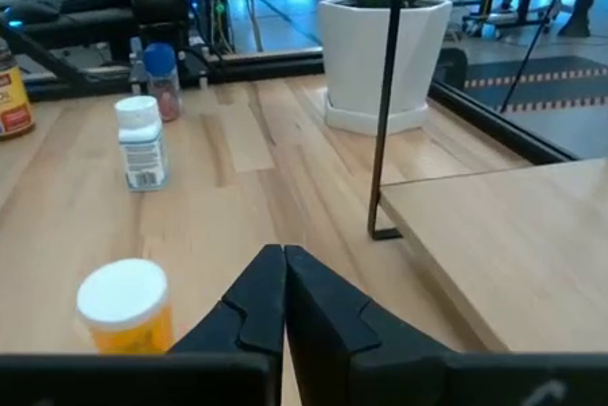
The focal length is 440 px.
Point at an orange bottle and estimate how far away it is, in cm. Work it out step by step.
Position in the image: (124, 305)
Edges: (77, 310), (169, 304)
Size in pixels = sqrt((169 - 77)^2 + (310 - 304)^2) = 92 px
Real size: about 4.3 cm
Depth = focal length * real size / size in pixels = 440 * 4.3 / 92 = 20.6 cm
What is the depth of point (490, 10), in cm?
369.7
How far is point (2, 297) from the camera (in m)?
0.313
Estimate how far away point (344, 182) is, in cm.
42.3
